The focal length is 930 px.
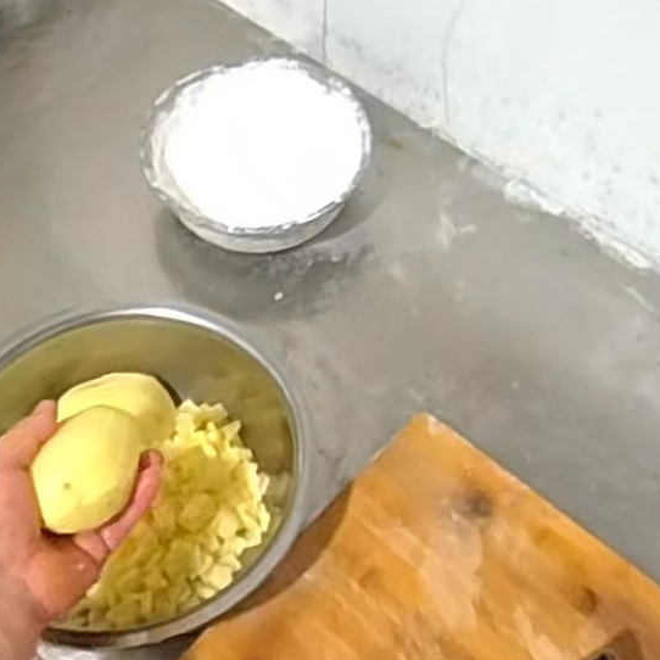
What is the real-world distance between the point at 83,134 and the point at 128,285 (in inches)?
6.98

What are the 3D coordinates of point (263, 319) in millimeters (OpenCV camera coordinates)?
(-59, -9, 824)

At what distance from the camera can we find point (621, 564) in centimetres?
67.4

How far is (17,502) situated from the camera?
0.516 m

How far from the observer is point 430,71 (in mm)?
895

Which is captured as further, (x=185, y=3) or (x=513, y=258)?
(x=185, y=3)

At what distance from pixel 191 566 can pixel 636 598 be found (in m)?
0.316

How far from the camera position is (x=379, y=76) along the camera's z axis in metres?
0.947

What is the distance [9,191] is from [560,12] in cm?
52.7

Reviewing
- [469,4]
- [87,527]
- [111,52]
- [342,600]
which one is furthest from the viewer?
[111,52]

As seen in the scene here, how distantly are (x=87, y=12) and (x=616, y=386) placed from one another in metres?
0.697

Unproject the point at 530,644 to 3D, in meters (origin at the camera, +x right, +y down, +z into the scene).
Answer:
(0.138, 0.217, 0.649)

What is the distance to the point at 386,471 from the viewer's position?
2.369ft

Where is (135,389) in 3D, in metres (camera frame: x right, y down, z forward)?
(-0.149, 0.045, 0.714)

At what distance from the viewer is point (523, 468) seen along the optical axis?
2.475 ft

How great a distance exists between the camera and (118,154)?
0.917m

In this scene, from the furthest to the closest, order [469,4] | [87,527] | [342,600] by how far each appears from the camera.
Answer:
[469,4]
[342,600]
[87,527]

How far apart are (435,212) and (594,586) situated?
0.371 m

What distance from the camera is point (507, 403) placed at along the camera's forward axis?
78.0cm

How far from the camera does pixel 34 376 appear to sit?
2.327ft

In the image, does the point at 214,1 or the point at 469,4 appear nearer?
the point at 469,4

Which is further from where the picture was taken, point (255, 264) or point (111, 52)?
point (111, 52)

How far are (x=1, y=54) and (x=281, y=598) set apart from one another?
0.671 m
